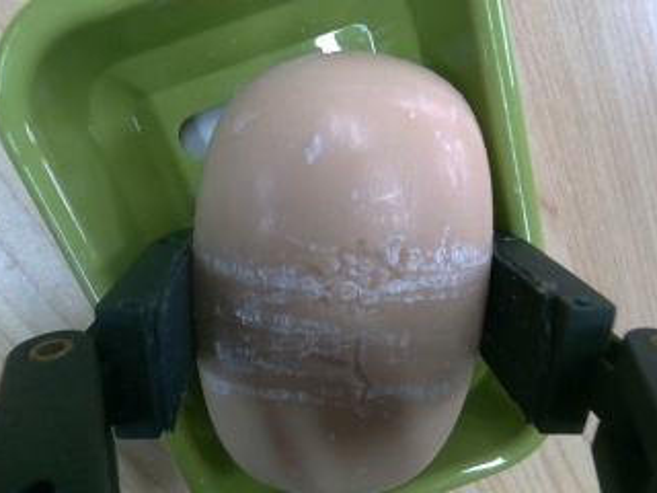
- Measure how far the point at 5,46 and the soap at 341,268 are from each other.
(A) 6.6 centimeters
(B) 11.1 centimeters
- (A) 6.6 centimeters
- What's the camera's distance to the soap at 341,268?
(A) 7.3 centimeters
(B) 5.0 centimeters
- (A) 7.3 centimeters
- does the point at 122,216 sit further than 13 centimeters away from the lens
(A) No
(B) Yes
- (A) No
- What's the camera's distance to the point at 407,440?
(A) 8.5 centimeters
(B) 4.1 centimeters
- (A) 8.5 centimeters
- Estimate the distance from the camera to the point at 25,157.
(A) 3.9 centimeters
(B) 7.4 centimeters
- (B) 7.4 centimeters
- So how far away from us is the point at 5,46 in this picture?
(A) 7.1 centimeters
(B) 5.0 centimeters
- (A) 7.1 centimeters
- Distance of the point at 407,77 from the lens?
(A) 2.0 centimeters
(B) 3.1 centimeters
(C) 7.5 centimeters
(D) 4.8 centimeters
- (C) 7.5 centimeters
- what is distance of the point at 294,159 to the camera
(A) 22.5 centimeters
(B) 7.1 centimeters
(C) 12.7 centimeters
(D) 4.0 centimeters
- (B) 7.1 centimeters
